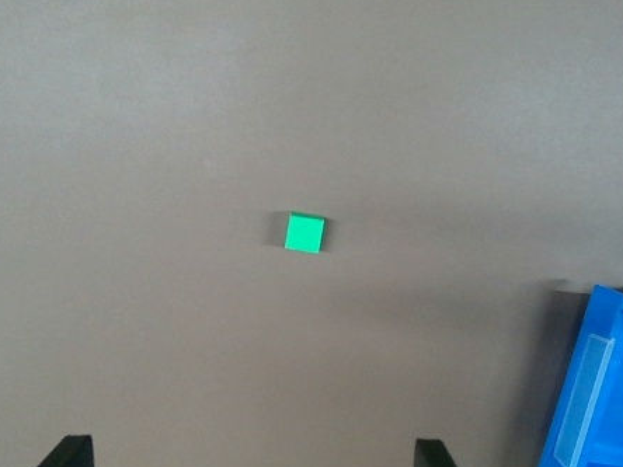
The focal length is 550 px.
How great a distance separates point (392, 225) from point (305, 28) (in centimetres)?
21.6

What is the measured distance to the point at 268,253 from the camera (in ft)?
1.921

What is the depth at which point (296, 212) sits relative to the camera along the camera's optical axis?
57.9 centimetres

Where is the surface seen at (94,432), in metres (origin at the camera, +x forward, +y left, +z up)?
(0.617, 0.256, -0.236)

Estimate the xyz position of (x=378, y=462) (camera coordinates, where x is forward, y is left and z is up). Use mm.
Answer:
(630, -79, -271)

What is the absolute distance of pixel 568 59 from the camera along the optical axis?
0.558m

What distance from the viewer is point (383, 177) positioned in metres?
0.575

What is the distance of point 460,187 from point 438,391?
23.3 cm

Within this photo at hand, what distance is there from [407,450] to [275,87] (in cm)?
43.5

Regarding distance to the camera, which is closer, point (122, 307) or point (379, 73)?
point (379, 73)

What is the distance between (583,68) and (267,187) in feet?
1.106

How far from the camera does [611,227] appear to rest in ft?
1.931

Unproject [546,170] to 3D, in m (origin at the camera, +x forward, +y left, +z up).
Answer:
(0.576, -0.243, 0.065)

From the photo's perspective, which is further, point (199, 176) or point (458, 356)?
point (458, 356)

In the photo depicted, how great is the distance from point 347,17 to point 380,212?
0.196 m

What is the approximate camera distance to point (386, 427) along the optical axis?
622 millimetres

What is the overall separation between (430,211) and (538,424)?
0.934ft

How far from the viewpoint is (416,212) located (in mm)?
581

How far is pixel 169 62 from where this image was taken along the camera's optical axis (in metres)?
0.551

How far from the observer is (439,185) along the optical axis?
57.7 cm
